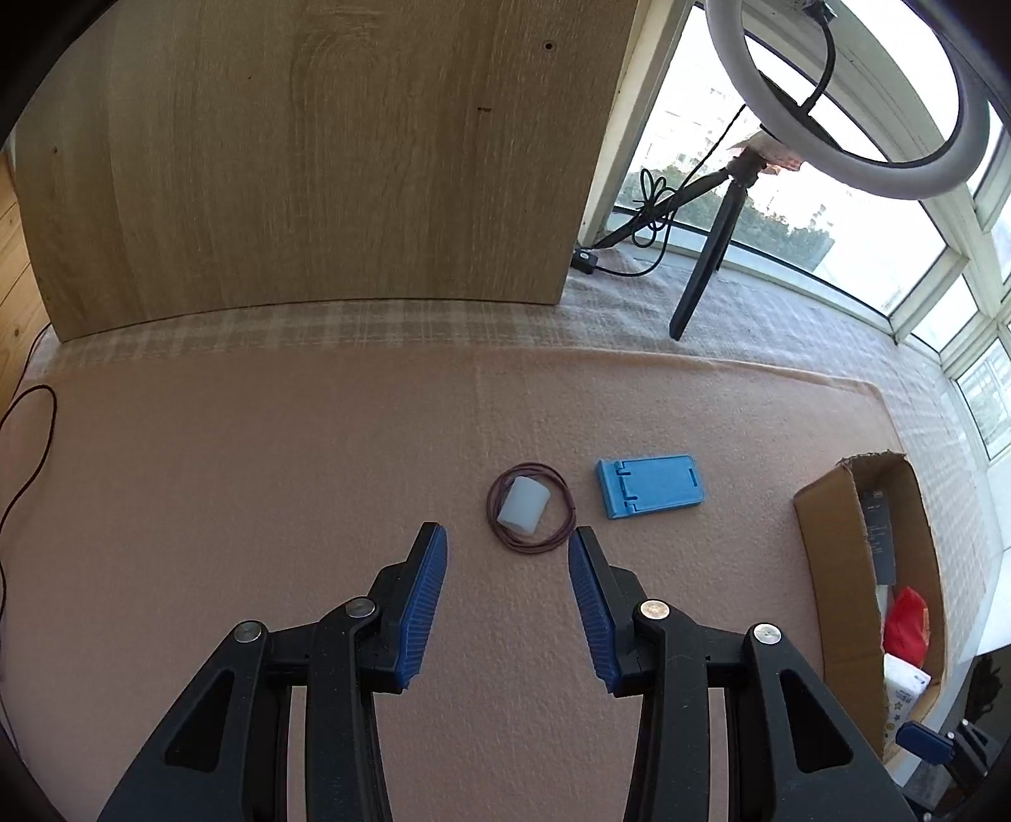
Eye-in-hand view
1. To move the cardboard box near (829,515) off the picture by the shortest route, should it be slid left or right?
right
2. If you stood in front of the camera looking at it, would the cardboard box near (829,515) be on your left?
yes
